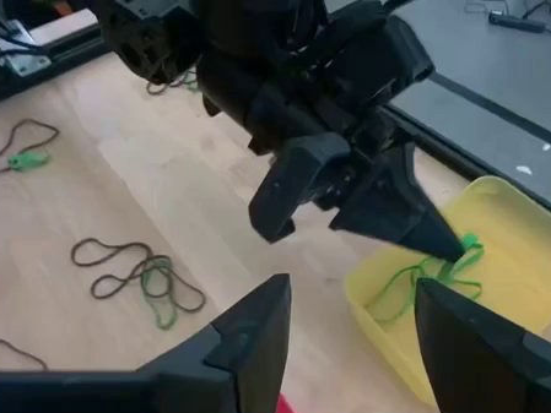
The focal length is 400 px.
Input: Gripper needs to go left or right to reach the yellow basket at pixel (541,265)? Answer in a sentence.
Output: Relative to the gripper, the yellow basket at pixel (541,265) is on the right.
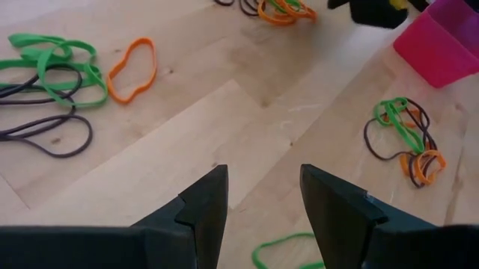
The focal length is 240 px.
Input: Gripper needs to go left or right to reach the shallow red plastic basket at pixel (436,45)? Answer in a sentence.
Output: Relative to the gripper, the shallow red plastic basket at pixel (436,45) is on the right.
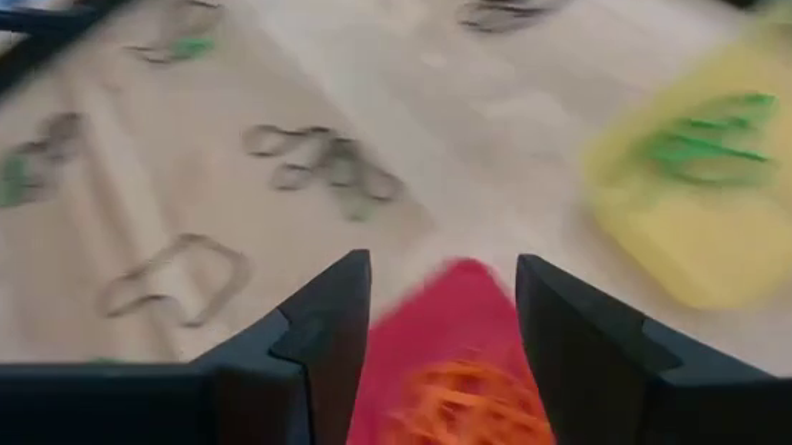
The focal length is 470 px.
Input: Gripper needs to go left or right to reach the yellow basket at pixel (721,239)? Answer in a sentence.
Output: Relative to the gripper, the yellow basket at pixel (721,239) is on the right.
